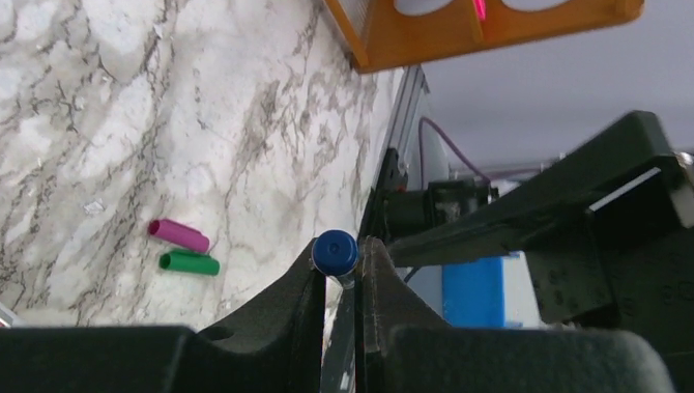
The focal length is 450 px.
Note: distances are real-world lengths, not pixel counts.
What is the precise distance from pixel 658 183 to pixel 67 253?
10.62 inches

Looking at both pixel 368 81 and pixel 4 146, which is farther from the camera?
pixel 368 81

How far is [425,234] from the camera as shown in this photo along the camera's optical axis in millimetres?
200

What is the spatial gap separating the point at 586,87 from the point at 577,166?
66.4cm

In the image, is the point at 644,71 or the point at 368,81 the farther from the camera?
the point at 644,71

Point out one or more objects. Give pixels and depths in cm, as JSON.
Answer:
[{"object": "blue cap", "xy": [335, 251], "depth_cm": 12.1}, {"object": "green cap", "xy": [190, 263], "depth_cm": 29.0}, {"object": "magenta cap", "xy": [180, 235], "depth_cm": 28.6}]

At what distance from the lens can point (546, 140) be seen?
33.24 inches

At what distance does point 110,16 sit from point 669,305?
307 mm

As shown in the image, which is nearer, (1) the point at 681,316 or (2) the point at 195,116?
(1) the point at 681,316

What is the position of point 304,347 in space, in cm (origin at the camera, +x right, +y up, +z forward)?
(-0.6, -2.1, 6.2)

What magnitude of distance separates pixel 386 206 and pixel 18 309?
41.6 cm

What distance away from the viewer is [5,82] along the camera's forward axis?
212 mm

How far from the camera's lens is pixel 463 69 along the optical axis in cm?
75.8

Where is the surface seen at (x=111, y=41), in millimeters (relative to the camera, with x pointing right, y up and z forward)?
(-135, 89, 261)

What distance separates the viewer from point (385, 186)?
598mm

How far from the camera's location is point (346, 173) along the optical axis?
1.690 ft

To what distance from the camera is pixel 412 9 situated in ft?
2.206

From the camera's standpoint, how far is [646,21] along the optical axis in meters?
0.623
